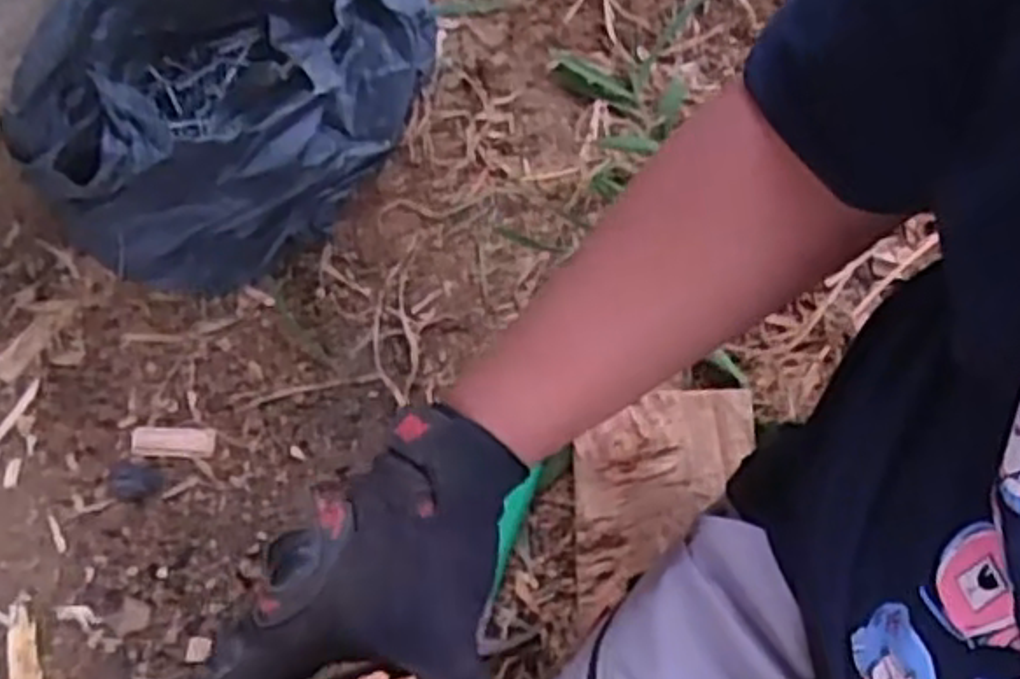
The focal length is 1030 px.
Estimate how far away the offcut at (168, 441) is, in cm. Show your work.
Edges: (130, 440), (215, 445)
Physical size ≈ 5.5 cm
Size in pixels = √((215 − 130)² + (445 − 440)²) = 85 px
Depth = focal length × physical size ÷ size in pixels = 1030 × 5.5 ÷ 85 = 66.6 cm
